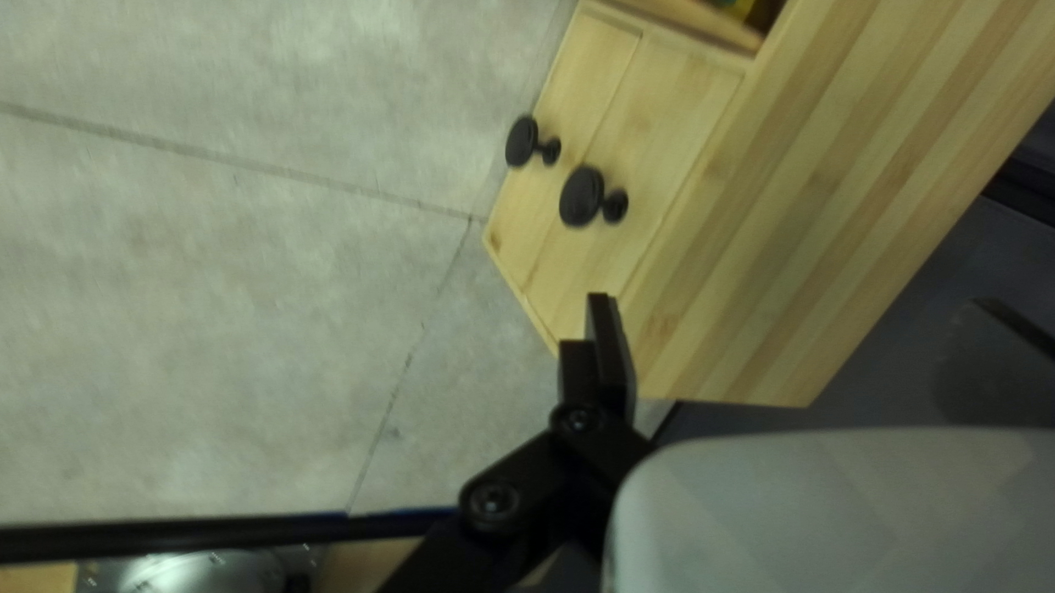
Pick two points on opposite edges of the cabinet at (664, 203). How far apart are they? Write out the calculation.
Real size: about 26.8 cm
Opposite edges: (495, 203), (970, 203)
Size in pixels = 970 - 495 = 475 px
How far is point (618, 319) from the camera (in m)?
0.13
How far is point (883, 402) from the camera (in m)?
0.53
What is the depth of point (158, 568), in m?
0.48
